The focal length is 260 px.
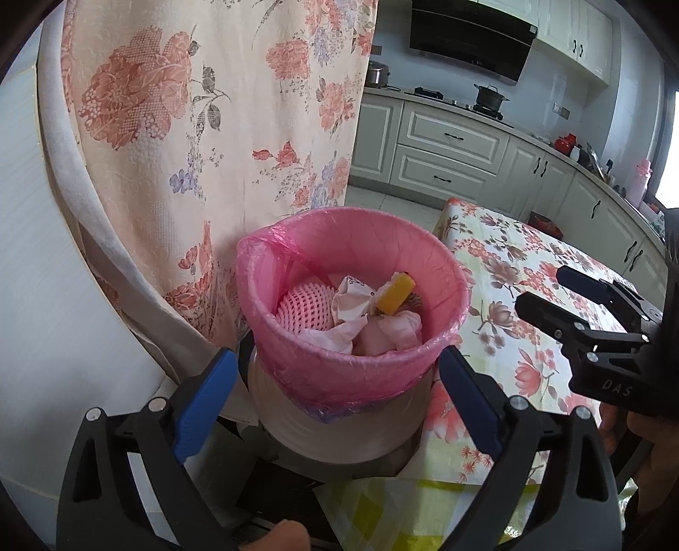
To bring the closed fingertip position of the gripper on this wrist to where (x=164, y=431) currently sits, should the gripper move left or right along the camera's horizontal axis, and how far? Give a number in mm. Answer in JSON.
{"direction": "left", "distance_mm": 53}

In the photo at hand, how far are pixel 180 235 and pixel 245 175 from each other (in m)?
0.161

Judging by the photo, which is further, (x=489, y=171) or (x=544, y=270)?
(x=489, y=171)

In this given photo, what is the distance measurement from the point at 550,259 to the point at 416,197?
1.472 meters

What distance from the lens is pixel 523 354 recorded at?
0.940 ft

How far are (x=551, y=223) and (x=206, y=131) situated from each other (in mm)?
2008

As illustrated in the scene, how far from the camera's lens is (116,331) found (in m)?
0.153

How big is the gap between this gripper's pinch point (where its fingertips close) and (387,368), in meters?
0.078

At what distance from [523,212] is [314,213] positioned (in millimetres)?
1890

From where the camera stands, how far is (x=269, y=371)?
258 mm

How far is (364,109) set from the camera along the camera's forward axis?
150.3 cm

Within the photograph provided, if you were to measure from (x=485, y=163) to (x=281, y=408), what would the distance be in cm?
183.3

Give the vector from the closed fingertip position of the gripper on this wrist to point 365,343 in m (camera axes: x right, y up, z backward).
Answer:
(0.039, -0.055, -0.224)

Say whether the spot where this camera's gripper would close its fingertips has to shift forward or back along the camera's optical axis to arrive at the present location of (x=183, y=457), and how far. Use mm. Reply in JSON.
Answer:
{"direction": "back", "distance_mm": 74}

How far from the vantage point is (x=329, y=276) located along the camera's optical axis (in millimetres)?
425

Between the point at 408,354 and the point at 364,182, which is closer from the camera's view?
the point at 408,354

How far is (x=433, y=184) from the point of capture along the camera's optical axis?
5.586 feet

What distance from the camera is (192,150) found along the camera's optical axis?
0.190 metres

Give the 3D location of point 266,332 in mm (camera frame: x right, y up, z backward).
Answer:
(-60, -44, -211)

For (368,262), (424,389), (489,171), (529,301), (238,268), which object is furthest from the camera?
(489,171)

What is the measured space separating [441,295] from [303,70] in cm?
36.6

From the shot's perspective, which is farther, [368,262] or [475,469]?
[368,262]

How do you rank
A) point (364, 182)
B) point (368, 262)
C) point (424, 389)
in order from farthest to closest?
point (364, 182)
point (368, 262)
point (424, 389)

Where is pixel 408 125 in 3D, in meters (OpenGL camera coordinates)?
(0.470, 1.028, -1.485)

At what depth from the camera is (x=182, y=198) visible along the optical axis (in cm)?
18.0

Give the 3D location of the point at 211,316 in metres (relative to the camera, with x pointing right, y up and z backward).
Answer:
(-0.136, -0.041, -0.258)

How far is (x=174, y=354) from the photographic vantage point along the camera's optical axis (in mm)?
226
